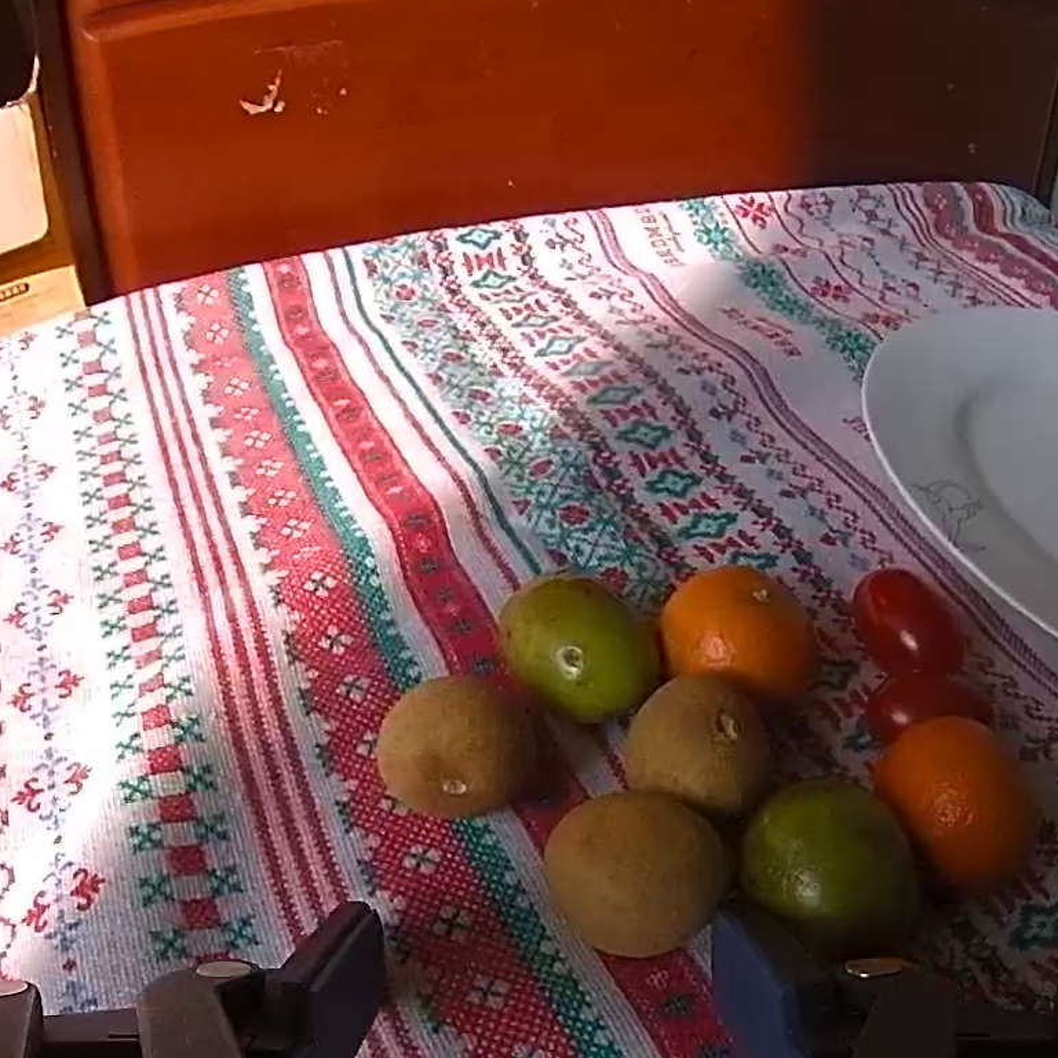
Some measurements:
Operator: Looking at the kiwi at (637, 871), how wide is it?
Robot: 2.7 centimeters
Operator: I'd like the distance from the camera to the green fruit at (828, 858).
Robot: 15.8 centimeters
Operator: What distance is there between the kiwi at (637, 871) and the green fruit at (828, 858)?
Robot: 3.1 centimeters
